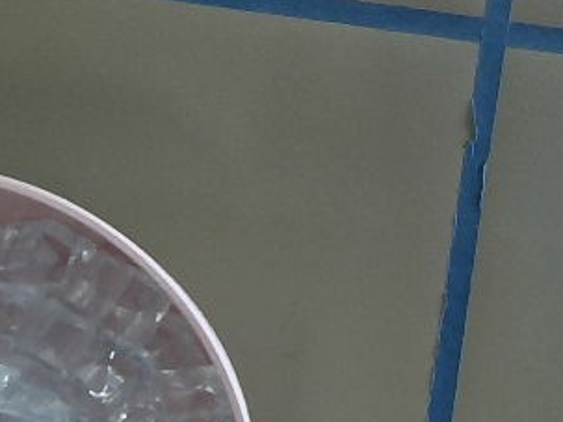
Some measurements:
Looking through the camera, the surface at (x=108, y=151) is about 35.7 cm away.
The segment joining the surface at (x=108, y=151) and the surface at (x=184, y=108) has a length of 3.5 cm.
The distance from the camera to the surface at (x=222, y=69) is 35.3 cm.
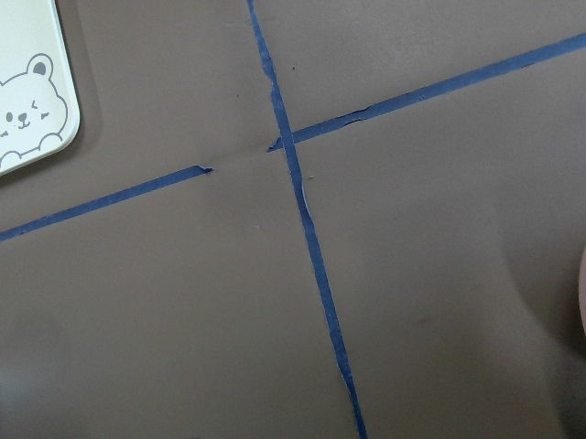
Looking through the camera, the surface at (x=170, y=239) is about 39.2 cm away.
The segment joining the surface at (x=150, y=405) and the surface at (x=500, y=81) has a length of 40.7 cm.
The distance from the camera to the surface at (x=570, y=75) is 30.3 cm.
